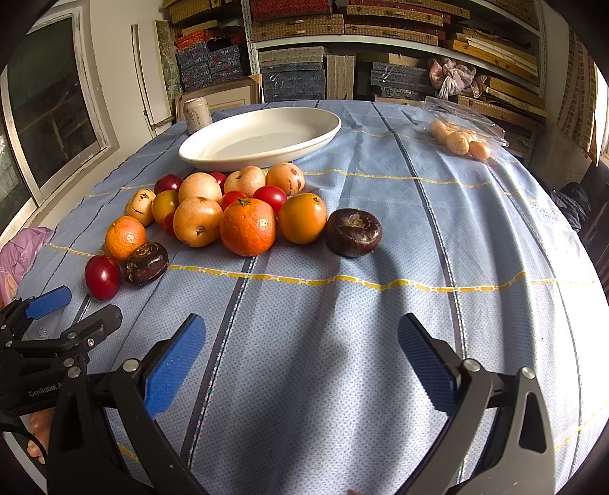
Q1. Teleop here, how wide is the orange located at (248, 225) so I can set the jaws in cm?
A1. Approximately 4.3 centimetres

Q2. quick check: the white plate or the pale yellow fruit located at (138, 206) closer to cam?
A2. The pale yellow fruit

